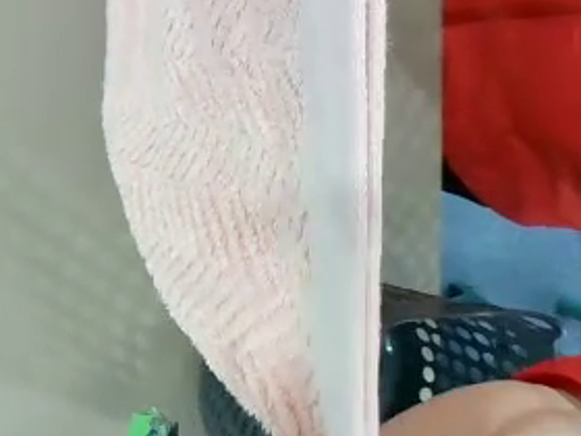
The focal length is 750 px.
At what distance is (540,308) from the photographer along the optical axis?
76.68 inches

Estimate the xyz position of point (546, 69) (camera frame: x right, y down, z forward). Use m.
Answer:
(0.192, -0.113, 0.536)

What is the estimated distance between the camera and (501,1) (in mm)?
579

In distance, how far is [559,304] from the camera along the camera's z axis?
1973 mm

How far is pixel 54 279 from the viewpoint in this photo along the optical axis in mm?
551

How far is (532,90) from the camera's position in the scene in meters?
0.560

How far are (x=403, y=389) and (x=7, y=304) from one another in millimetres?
351

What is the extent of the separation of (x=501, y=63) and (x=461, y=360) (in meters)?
0.244

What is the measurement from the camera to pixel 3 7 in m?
0.501

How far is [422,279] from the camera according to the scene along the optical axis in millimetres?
686

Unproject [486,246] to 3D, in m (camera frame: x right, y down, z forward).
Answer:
(0.490, 0.070, 1.834)

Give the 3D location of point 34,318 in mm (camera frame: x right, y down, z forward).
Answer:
(-197, 75, 550)

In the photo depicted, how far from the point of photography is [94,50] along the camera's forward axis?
534 mm

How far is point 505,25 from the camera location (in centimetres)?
57.7
